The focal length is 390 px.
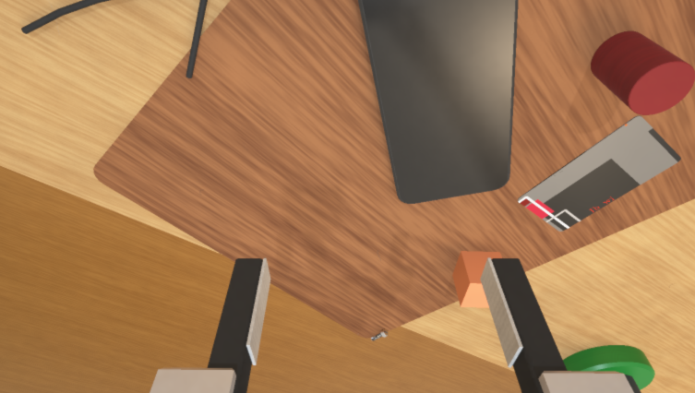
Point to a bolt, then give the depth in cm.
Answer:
(381, 333), 39.6 cm

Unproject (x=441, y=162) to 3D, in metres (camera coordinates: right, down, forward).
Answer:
(0.059, -0.021, 0.252)

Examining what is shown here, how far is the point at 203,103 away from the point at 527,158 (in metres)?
0.21

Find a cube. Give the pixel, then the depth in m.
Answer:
(471, 277), 0.302 m

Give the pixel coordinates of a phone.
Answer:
(443, 78)

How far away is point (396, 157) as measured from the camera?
0.817 ft

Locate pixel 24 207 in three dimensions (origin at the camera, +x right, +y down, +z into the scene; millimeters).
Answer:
(-1169, 39, 1383)

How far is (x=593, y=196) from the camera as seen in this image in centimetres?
28.1

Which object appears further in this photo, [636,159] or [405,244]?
[405,244]

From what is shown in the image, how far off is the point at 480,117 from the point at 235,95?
143mm

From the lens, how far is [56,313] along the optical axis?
1845mm

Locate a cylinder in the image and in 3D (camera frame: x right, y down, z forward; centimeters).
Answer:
(641, 73), at (13.3, -5.6, 18.4)

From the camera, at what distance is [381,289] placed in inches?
14.00

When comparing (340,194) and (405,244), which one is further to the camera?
(405,244)

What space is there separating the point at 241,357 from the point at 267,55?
162 mm

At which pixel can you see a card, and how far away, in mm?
(601, 174), 269 mm

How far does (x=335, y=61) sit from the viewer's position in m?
0.22

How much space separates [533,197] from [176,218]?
26.1 centimetres

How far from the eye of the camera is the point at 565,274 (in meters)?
0.34

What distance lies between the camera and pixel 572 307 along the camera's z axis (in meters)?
0.38

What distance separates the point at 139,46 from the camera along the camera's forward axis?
211mm
